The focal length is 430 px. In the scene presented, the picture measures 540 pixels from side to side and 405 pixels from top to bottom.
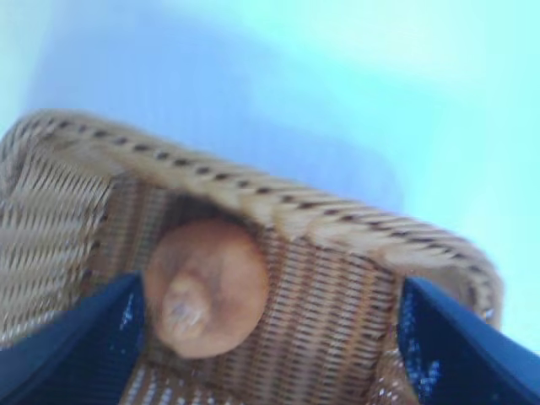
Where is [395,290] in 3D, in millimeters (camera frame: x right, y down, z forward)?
(86, 68, 304)

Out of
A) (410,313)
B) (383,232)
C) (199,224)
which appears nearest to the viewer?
(410,313)

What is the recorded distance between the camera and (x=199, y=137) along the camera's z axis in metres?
0.318

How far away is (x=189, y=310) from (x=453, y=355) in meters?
0.187

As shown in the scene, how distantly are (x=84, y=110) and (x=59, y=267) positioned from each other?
0.378 ft

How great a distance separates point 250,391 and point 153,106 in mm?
217

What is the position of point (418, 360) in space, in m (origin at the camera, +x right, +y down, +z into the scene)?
(0.036, 0.041, 0.108)

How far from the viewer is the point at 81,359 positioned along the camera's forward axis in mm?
83

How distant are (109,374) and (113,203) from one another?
0.233m

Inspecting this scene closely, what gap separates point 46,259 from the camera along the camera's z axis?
0.287 meters

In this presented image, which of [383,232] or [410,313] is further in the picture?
[383,232]

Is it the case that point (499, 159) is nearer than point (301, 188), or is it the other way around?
point (301, 188)

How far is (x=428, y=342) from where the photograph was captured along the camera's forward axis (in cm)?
10.3

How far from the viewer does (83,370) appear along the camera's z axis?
8.5cm

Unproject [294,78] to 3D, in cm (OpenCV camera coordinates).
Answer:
(1.6, -8.4, 31.7)

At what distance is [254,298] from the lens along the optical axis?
277 mm

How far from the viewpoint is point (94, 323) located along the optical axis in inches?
3.51

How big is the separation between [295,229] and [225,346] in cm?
8.5

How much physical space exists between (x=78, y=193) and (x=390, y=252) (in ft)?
0.675

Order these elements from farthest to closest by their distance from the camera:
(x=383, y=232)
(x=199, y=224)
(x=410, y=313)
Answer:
(x=199, y=224), (x=383, y=232), (x=410, y=313)

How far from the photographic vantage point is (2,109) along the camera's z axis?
1.072ft

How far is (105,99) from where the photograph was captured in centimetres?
32.3

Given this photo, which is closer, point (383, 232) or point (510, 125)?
point (383, 232)
